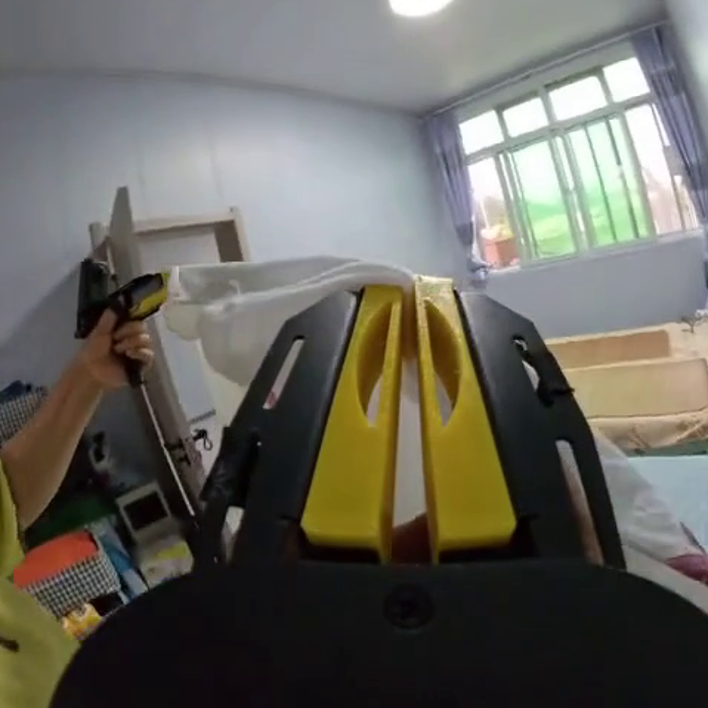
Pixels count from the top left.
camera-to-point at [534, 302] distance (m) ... 6.2
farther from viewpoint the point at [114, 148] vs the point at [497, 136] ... point at [497, 136]
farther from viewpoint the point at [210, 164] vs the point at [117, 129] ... point at [210, 164]
